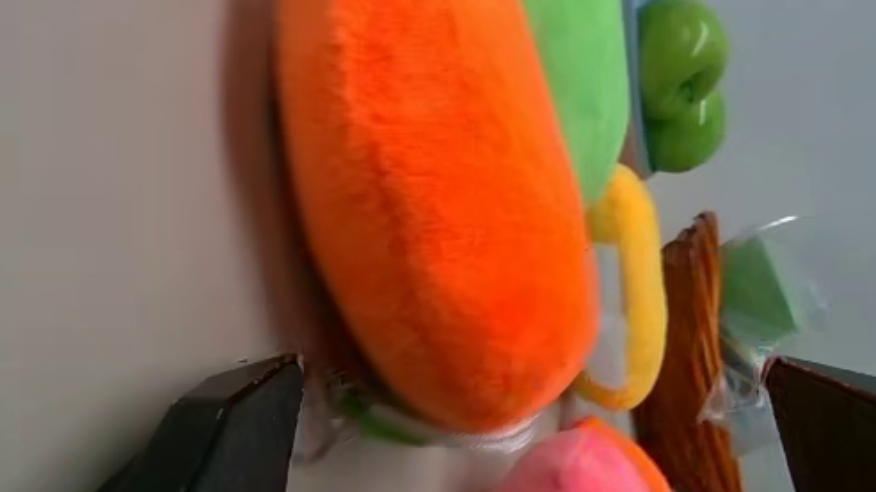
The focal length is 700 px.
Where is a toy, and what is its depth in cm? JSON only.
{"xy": [441, 199], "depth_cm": 9.9}
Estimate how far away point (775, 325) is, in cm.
47.2
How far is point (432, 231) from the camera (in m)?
0.098
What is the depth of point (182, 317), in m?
0.090
